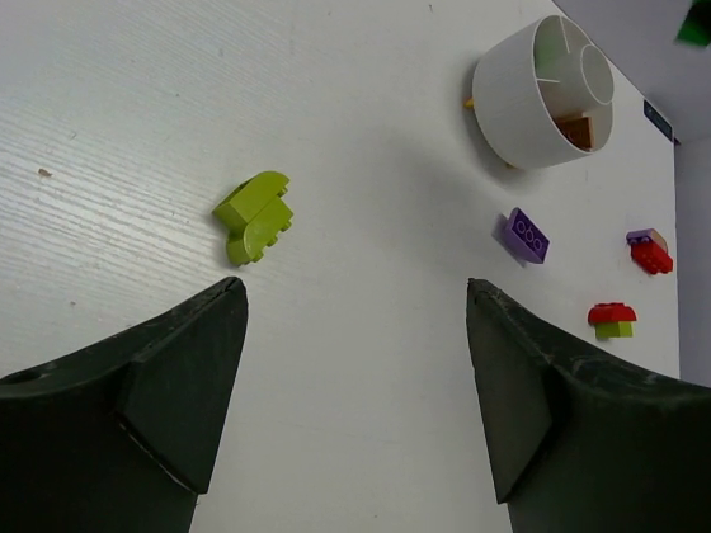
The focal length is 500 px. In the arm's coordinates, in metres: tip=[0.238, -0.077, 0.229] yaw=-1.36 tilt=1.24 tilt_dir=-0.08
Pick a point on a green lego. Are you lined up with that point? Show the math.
Green lego: pixel (253, 212)
Spot straight below the gripper: (147, 324)
Error right in the image: about 0.050 m
Error up in the image: about 0.076 m
Image right, in the arm's axes = (cos(yaw), sin(yaw)) = (cos(-1.36), sin(-1.36)) = (0.209, -0.978)
Image up, in the arm's axes = (-sin(yaw), cos(yaw)) = (0.978, 0.209)
Move = error right * image right + error up * image up = 0.050 * (0.209, -0.978) + 0.076 * (0.978, 0.209) = (0.085, -0.033) m
New position = tip + move = (0.238, -0.077) + (0.085, -0.033) = (0.323, -0.110) m
Distance to move = sqrt(0.085^2 + (-0.033)^2) = 0.091 m
Lined up (within 0.02 m)? 0.091 >= 0.02, so no
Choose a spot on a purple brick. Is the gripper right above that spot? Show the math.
Purple brick: pixel (524, 240)
Spot straight below the gripper: (147, 324)
Error right in the image: about 0.364 m
Error up in the image: about 0.105 m
Image right, in the arm's axes = (cos(yaw), sin(yaw)) = (cos(-1.36), sin(-1.36)) = (0.209, -0.978)
Image up, in the arm's axes = (-sin(yaw), cos(yaw)) = (0.978, 0.209)
Move = error right * image right + error up * image up = 0.364 * (0.209, -0.978) + 0.105 * (0.978, 0.209) = (0.179, -0.334) m
New position = tip + move = (0.238, -0.077) + (0.179, -0.334) = (0.417, -0.411) m
Distance to move = sqrt(0.179^2 + (-0.334)^2) = 0.379 m
Lined up (within 0.02 m)? 0.379 >= 0.02, so no
